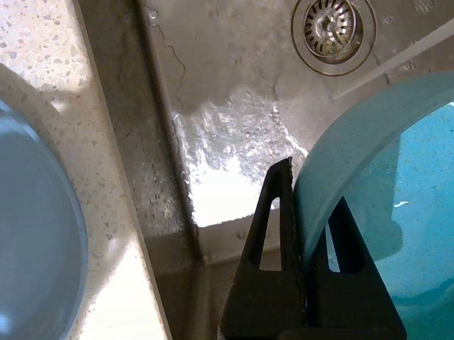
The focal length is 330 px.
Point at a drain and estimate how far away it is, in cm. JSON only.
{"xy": [333, 23], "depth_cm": 42.8}
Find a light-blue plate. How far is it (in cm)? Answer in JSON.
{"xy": [11, 281], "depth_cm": 18.4}
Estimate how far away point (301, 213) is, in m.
0.095
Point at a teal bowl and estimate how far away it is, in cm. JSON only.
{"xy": [450, 157], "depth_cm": 13.4}
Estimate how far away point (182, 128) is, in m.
0.411
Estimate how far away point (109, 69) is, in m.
0.219
